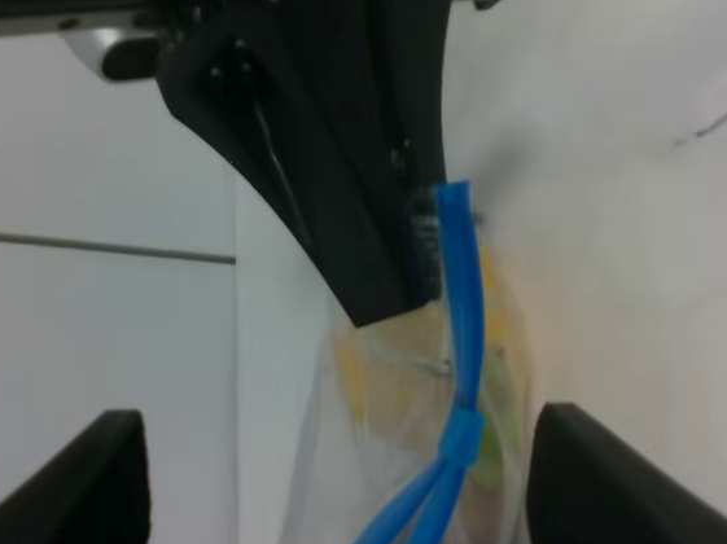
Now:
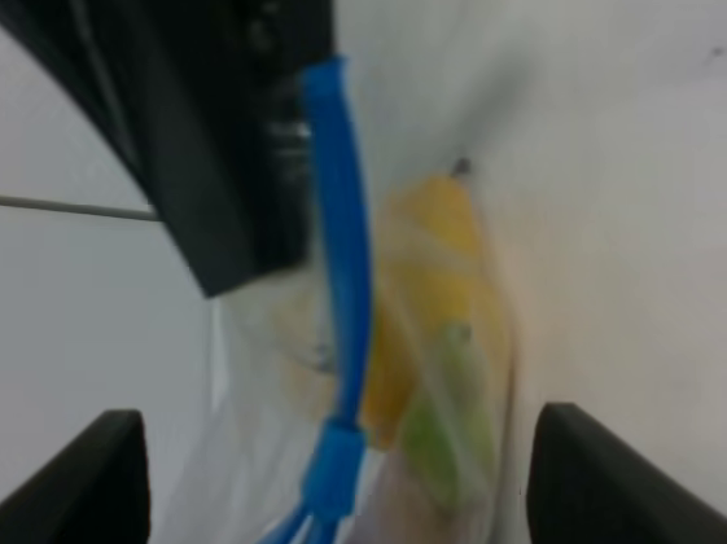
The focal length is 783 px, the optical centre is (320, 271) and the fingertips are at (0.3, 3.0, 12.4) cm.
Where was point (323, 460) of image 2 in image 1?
[455, 430]
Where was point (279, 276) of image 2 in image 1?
[414, 315]
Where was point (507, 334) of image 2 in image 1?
[528, 351]
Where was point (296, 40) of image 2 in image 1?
[424, 164]
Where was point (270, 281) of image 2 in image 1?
[406, 318]
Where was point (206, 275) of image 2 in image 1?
[356, 314]
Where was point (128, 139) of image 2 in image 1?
[300, 223]
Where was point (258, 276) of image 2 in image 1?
[400, 315]
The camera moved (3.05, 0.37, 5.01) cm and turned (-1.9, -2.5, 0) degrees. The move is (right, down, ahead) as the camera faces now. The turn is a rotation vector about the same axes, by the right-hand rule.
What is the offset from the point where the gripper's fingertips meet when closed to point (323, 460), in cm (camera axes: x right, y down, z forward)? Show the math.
Match in image 1: (455, 430)
Lens distortion: small
With the camera's turn undone = (455, 430) rotated by (1.9, 2.5, 0) degrees = (490, 404)
Disparity in x = 490 - 323 = 167 px
Pixels from centre = 490 - 320 = 170 px
Depth = (focal length · move right - pixels from centre · move ahead) / disparity = (783 · 3.05 - 170 · 5.01) / 167 = (2388.15 - 851.7) / 167 = 1536.45 / 167 = 9.2 cm
Right of the camera = (x - centre x) · depth / focal length = (323 - 320) · 9.2 / 783 = 0.0 cm
Down from the camera = (y - centre y) · depth / focal length = (460 - 271) · 9.2 / 783 = 2.2 cm
Offset = (right, down, depth) - fingertips = (0.0, 2.2, 9.2) - (0.3, 3.0, 12.4) = (-0.3, -0.8, -3.2) cm
Between the fingers? no
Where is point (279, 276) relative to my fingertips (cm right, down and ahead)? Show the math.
Match in image 1: (414, 315)
Lens distortion: small
With the camera's turn undone = (414, 315) rotated by (1.9, 2.5, 0) degrees = (449, 289)
Disparity in x = 449 - 279 = 170 px
Pixels from centre = 449 - 320 = 129 px
Depth = (focal length · move right - pixels from centre · move ahead) / disparity = (783 · 3.05 - 129 · 5.01) / 170 = (2388.15 - 646.29) / 170 = 1741.86 / 170 = 10.2 cm
Right of the camera = (x - centre x) · depth / focal length = (279 - 320) · 10.2 / 783 = -0.5 cm
Down from the camera = (y - centre y) · depth / focal length = (276 - 271) · 10.2 / 783 = 0.1 cm
Offset = (right, down, depth) - fingertips = (-0.5, 0.1, 10.2) - (0.3, 3.0, 12.4) = (-0.8, -2.9, -2.2) cm
Between the fingers? no
